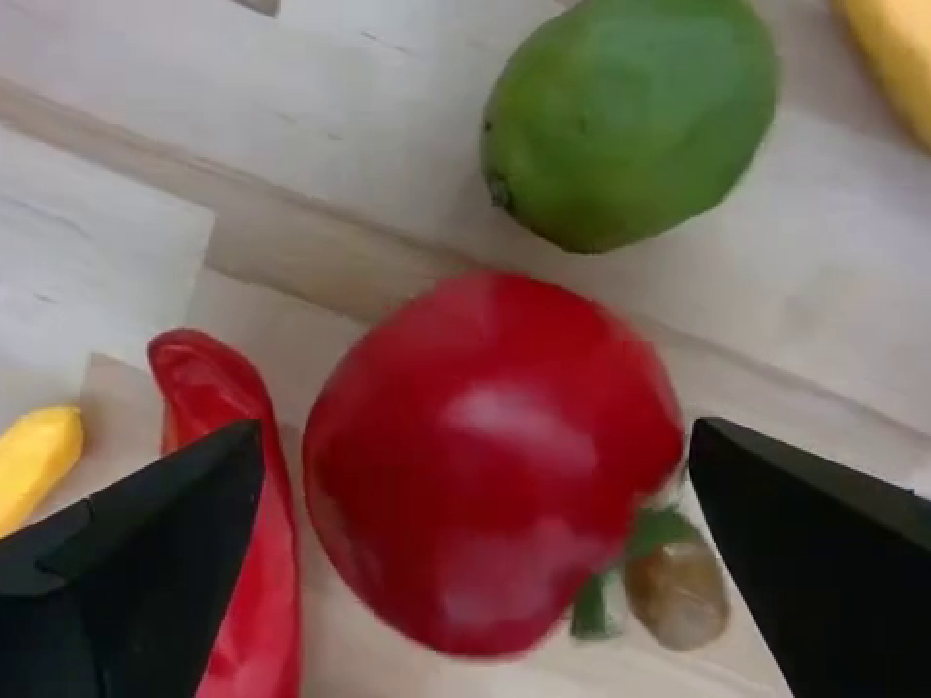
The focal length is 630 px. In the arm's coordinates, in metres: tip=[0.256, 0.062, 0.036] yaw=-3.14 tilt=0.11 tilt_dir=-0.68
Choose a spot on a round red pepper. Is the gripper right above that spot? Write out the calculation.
Round red pepper: pixel (483, 456)
Going straight down, the gripper lands at: (492, 450)
Offset right in the image ≈ -0.001 m
Offset up in the image ≈ 0.007 m
Image right, in the arm's axes = (cos(yaw), sin(yaw)) = (cos(-3.14), sin(-3.14)) = (-1.000, -0.002)
Image up, in the arm's axes = (-sin(yaw), cos(yaw)) = (0.002, -1.000)
Move = offset right * image right + offset up * image up = -0.001 * (-1.000, -0.002) + 0.007 * (0.002, -1.000) = (0.001, -0.007) m
New position = tip + move = (0.256, 0.062) + (0.001, -0.007) = (0.257, 0.055) m
Distance to move = sqrt(0.001^2 + (-0.007)^2) = 0.007 m
Lined up (within 0.02 m)? 0.007 < 0.02, so yes
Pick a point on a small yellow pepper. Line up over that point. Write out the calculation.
Small yellow pepper: pixel (0, 483)
Going straight down, the gripper lands at: (492, 450)
Offset right in the image ≈ -0.116 m
Offset up in the image ≈ -0.027 m
Image right, in the arm's axes = (cos(yaw), sin(yaw)) = (cos(-3.14), sin(-3.14)) = (-1.000, -0.002)
Image up, in the arm's axes = (-sin(yaw), cos(yaw)) = (0.002, -1.000)
Move = offset right * image right + offset up * image up = -0.116 * (-1.000, -0.002) + (-0.027) * (0.002, -1.000) = (0.116, 0.027) m
New position = tip + move = (0.256, 0.062) + (0.116, 0.027) = (0.372, 0.089) m
Distance to move = sqrt(0.116^2 + 0.027^2) = 0.119 m
Lined up before moving (within 0.02 m)? 0.119 >= 0.02, so no
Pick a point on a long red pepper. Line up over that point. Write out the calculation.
Long red pepper: pixel (272, 563)
Going straight down, the gripper lands at: (492, 450)
Offset right in the image ≈ -0.046 m
Offset up in the image ≈ -0.036 m
Image right, in the arm's axes = (cos(yaw), sin(yaw)) = (cos(-3.14), sin(-3.14)) = (-1.000, -0.002)
Image up, in the arm's axes = (-sin(yaw), cos(yaw)) = (0.002, -1.000)
Move = offset right * image right + offset up * image up = -0.046 * (-1.000, -0.002) + (-0.036) * (0.002, -1.000) = (0.046, 0.036) m
New position = tip + move = (0.256, 0.062) + (0.046, 0.036) = (0.302, 0.098) m
Distance to move = sqrt(0.046^2 + 0.036^2) = 0.058 m
Lined up before moving (within 0.02 m)? 0.058 >= 0.02, so no
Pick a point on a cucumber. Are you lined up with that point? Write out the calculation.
Cucumber: pixel (631, 117)
Going straight down, the gripper lands at: (492, 450)
Offset right in the image ≈ 0.021 m
Offset up in the image ≈ 0.055 m
Image right, in the arm's axes = (cos(yaw), sin(yaw)) = (cos(-3.14), sin(-3.14)) = (-1.000, -0.002)
Image up, in the arm's axes = (-sin(yaw), cos(yaw)) = (0.002, -1.000)
Move = offset right * image right + offset up * image up = 0.021 * (-1.000, -0.002) + 0.055 * (0.002, -1.000) = (-0.021, -0.055) m
New position = tip + move = (0.256, 0.062) + (-0.021, -0.055) = (0.235, 0.007) m
Distance to move = sqrt((-0.021)^2 + (-0.055)^2) = 0.059 m
Lined up (within 0.02 m)? 0.059 >= 0.02, so no
